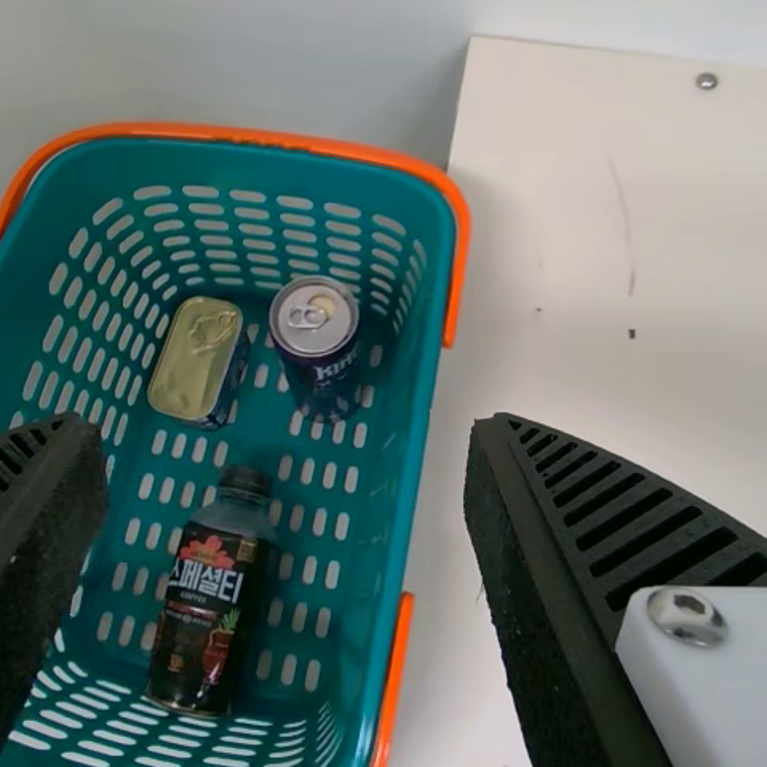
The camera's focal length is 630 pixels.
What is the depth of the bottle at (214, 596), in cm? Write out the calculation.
Real size ~ 16.2 cm
Edges: (180, 712), (251, 470)
Size in pixels = sqrt((251 - 180)**2 + (712 - 470)**2) = 252 px
Depth = focal length * real size / size in pixels = 630 * 16.2 / 252 = 40.5 cm
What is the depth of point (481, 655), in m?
0.328
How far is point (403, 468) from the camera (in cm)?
29.5
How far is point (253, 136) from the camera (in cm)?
40.1
